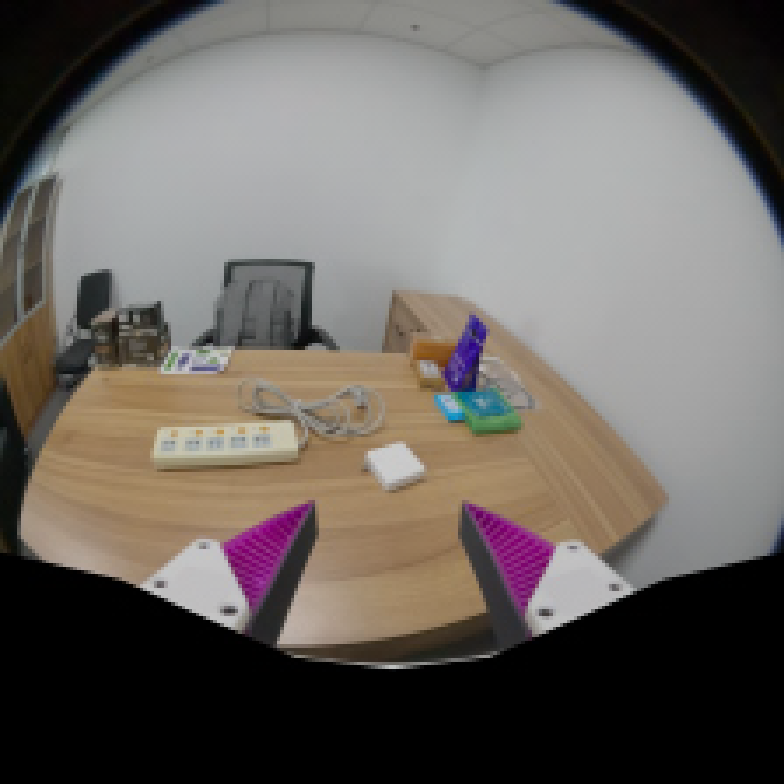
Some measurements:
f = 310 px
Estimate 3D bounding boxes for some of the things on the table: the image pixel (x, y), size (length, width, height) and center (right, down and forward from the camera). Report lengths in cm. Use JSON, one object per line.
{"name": "white power strip", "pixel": [257, 442], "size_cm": [26.5, 7.9, 3.5], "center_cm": [-29.1, 9.6, 45.7]}

